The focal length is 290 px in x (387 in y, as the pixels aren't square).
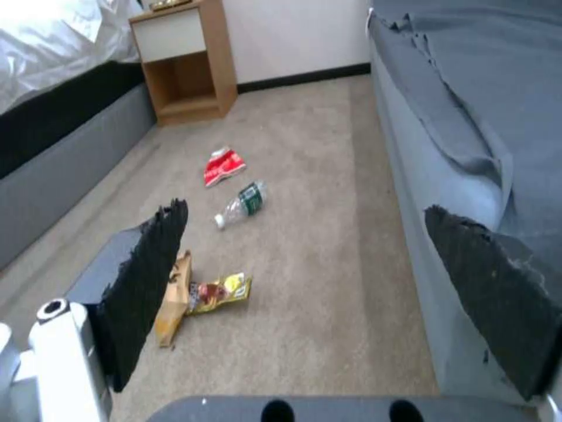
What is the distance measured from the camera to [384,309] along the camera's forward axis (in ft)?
1.989

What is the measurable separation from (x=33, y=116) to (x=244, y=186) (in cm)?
82.0

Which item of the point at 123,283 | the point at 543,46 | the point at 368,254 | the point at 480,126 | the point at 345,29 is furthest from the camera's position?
the point at 345,29

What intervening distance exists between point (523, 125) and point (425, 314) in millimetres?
299

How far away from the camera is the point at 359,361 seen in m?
0.540

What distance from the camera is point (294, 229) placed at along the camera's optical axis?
0.835 metres

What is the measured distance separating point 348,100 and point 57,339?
4.919ft

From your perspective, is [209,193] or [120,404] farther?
[209,193]

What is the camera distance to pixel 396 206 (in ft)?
2.720

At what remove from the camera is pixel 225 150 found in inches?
44.65

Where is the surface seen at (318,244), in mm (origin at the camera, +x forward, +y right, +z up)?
(777, 101, -67)

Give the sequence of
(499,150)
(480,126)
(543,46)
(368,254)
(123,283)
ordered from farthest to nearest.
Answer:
1. (368,254)
2. (543,46)
3. (480,126)
4. (499,150)
5. (123,283)

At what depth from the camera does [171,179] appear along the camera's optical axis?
3.891ft

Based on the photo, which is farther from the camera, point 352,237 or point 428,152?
point 352,237

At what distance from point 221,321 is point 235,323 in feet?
0.114

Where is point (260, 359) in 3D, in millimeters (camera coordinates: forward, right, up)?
(578, -42, -225)

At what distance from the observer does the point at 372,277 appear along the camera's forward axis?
669 millimetres

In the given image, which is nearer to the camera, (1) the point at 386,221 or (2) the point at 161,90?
(1) the point at 386,221

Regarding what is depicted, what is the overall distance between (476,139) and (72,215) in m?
1.310

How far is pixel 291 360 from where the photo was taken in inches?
22.23

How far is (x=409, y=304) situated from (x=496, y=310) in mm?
572

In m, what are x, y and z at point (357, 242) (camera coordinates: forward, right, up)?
(0.754, 0.203, -0.062)

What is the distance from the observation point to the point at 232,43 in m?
1.733
